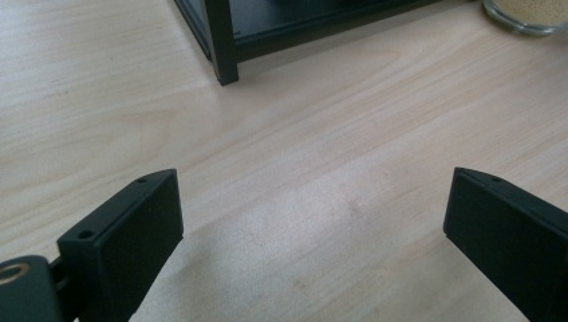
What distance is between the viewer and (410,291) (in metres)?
0.102

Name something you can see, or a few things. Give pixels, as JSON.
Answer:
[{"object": "rack leg", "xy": [221, 40]}]

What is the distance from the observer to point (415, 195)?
0.122 meters

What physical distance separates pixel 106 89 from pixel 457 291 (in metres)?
0.172

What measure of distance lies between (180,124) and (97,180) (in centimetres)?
4.0

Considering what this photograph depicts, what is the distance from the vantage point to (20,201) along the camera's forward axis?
0.355 feet

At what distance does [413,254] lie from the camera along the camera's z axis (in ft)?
0.357

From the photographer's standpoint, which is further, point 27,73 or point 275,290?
point 27,73

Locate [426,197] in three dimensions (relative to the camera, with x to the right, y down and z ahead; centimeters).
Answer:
(6.0, 1.5, 12.1)

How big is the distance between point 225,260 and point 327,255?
37 mm

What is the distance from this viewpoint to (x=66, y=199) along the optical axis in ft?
0.362

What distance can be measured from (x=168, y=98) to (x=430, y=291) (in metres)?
0.136

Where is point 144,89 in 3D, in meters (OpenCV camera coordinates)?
(-0.068, -0.035, 0.141)

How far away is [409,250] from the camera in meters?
0.109

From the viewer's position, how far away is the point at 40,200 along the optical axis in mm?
109

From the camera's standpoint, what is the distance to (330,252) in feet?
0.351
